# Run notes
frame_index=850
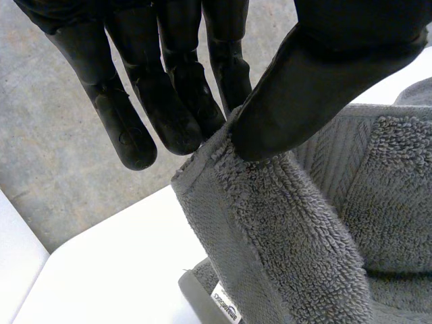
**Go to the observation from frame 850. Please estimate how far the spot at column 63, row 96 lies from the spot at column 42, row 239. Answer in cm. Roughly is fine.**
32 cm

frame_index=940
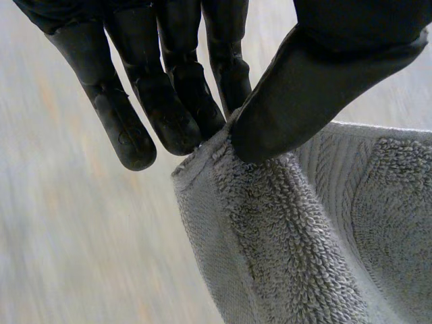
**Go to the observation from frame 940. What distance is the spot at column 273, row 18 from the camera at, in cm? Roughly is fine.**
67 cm

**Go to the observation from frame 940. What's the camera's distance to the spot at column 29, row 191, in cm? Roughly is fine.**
46 cm

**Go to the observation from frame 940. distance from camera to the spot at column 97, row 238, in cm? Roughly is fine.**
48 cm

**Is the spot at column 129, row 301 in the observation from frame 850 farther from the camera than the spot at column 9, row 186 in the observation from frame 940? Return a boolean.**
false

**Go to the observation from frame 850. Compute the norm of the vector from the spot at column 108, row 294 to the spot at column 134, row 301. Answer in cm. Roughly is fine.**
5 cm

